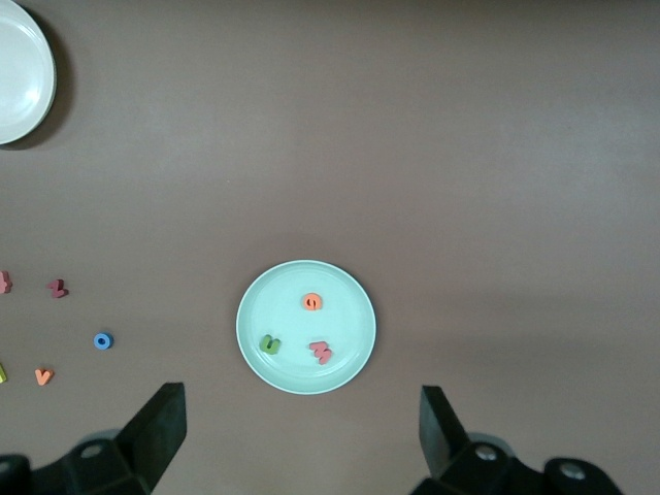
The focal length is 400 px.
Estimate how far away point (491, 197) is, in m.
0.556
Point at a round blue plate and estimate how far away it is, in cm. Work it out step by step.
Location: (278, 329)
Edges: (237, 326), (375, 326)
Size in pixels = 375 - 237 = 138 px
True size ≈ 19.8 cm
Depth = focal length * true size / size in pixels = 400 * 19.8 / 138 = 57.4 cm
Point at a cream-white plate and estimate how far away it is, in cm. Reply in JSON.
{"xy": [26, 56], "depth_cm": 54.8}
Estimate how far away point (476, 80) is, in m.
0.536
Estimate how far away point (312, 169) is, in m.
0.560
